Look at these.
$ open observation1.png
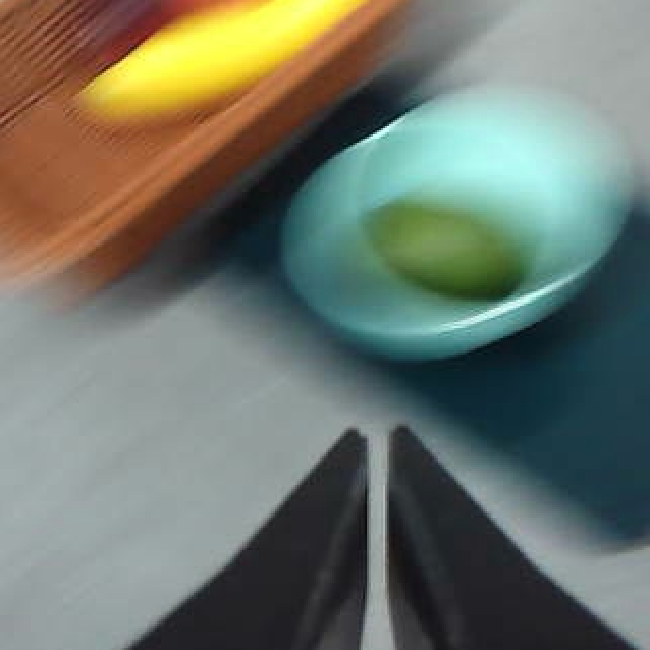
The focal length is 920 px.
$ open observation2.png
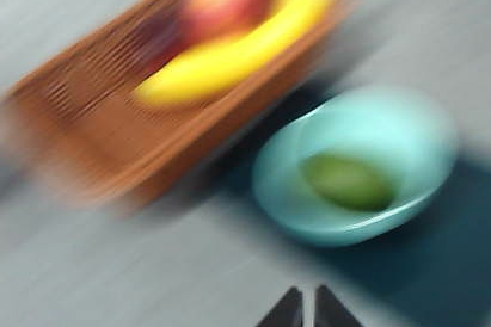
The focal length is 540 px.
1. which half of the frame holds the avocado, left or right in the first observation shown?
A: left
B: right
B
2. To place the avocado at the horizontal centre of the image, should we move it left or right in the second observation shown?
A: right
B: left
B
